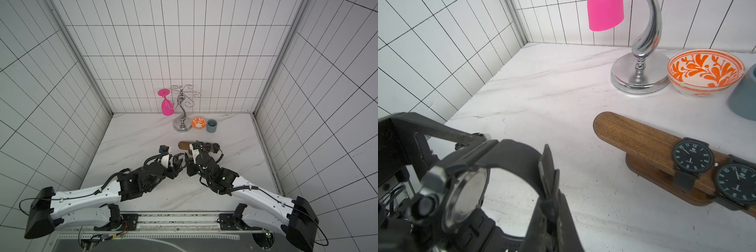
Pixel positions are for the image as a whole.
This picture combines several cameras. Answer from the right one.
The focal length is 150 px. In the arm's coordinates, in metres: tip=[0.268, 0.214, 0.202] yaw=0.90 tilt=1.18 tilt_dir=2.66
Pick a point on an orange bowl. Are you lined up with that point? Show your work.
Orange bowl: pixel (704, 71)
Spot straight below the gripper: (552, 203)
Offset right in the image ≈ 0.254 m
Offset up in the image ≈ 0.246 m
Image right, in the arm's axes = (cos(yaw), sin(yaw)) = (cos(0.90), sin(0.90)) = (0.622, 0.783)
Image up, in the arm's axes = (-sin(yaw), cos(yaw)) = (-0.783, 0.622)
Move = offset right * image right + offset up * image up = 0.254 * (0.622, 0.783) + 0.246 * (-0.783, 0.622) = (-0.035, 0.352) m
Goal = tip + move = (0.268, 0.214) + (-0.035, 0.352) = (0.233, 0.566) m
Length of the move = sqrt((-0.035)^2 + 0.352^2) = 0.354 m
Lined up (within 0.02 m)? 0.354 >= 0.02, so no
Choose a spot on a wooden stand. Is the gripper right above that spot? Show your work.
Wooden stand: pixel (633, 133)
Spot straight below the gripper: (552, 203)
Offset right in the image ≈ 0.077 m
Offset up in the image ≈ 0.107 m
Image right, in the arm's axes = (cos(yaw), sin(yaw)) = (cos(0.90), sin(0.90)) = (0.622, 0.783)
Image up, in the arm's axes = (-sin(yaw), cos(yaw)) = (-0.783, 0.622)
Move = offset right * image right + offset up * image up = 0.077 * (0.622, 0.783) + 0.107 * (-0.783, 0.622) = (-0.036, 0.127) m
Goal = tip + move = (0.268, 0.214) + (-0.036, 0.127) = (0.232, 0.341) m
Length of the move = sqrt((-0.036)^2 + 0.127^2) = 0.132 m
Lined up (within 0.02 m)? 0.132 >= 0.02, so no
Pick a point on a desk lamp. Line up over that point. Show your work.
Desk lamp: pixel (640, 75)
Spot straight below the gripper: (552, 203)
Offset right in the image ≈ 0.138 m
Offset up in the image ≈ 0.262 m
Image right, in the arm's axes = (cos(yaw), sin(yaw)) = (cos(0.90), sin(0.90)) = (0.622, 0.783)
Image up, in the arm's axes = (-sin(yaw), cos(yaw)) = (-0.783, 0.622)
Move = offset right * image right + offset up * image up = 0.138 * (0.622, 0.783) + 0.262 * (-0.783, 0.622) = (-0.119, 0.271) m
Goal = tip + move = (0.268, 0.214) + (-0.119, 0.271) = (0.149, 0.485) m
Length of the move = sqrt((-0.119)^2 + 0.271^2) = 0.296 m
Already lined up (within 0.02 m)? 0.296 >= 0.02, so no
